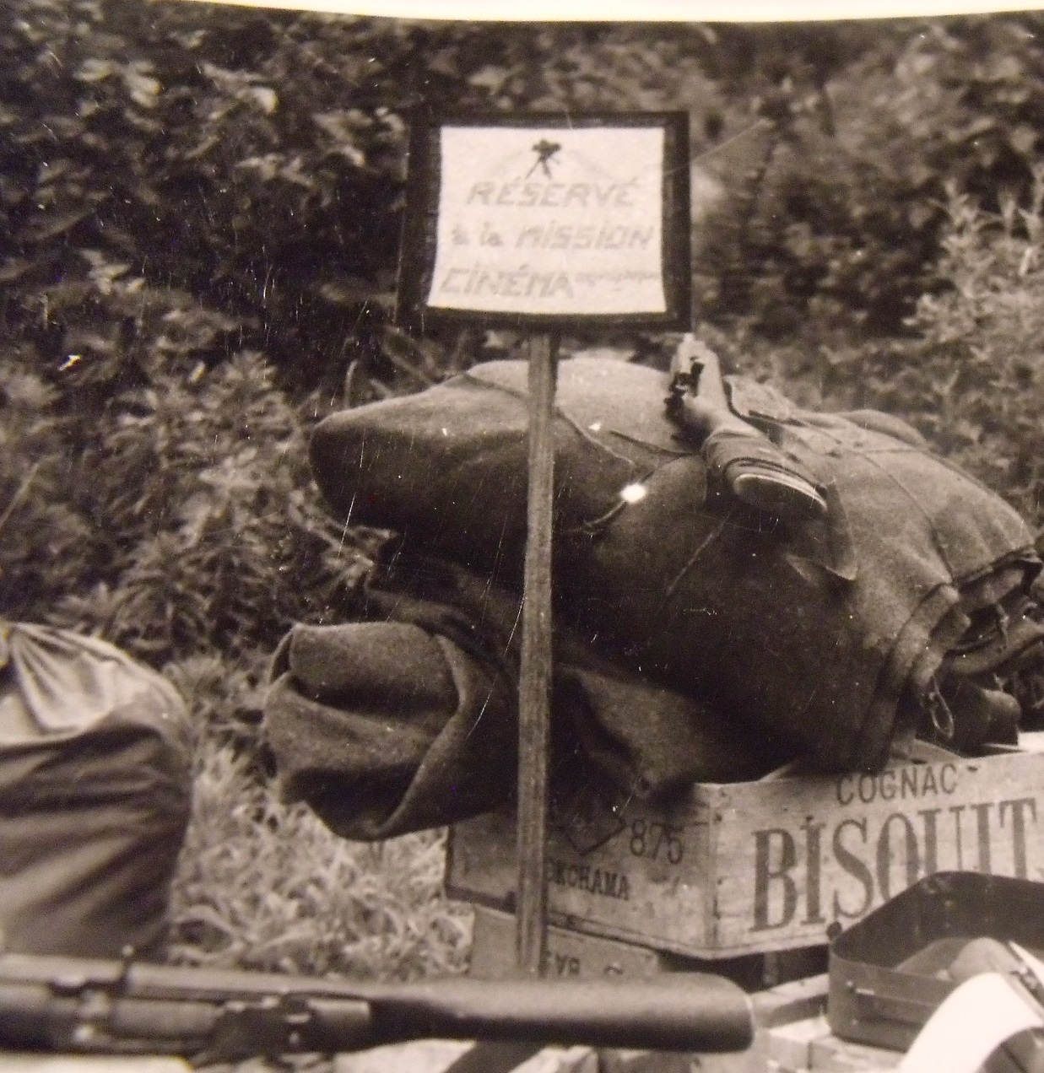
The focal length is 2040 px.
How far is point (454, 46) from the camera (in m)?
2.40
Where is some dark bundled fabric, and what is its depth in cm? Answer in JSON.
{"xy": [459, 713], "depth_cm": 251.7}
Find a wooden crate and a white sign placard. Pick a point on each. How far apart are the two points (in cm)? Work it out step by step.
Wooden crate: at (559, 953), depth ≈ 263.8 cm
White sign placard: at (551, 220), depth ≈ 245.8 cm
Gap across the image ≈ 92.2 cm
Depth gap = 263.8 − 245.8 = 18.0 cm
Total distance = √(gap across the image² + depth gap²) = √(92.2² + 18.0²) = 93.9 cm
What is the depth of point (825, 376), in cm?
279.5
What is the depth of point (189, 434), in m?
2.39
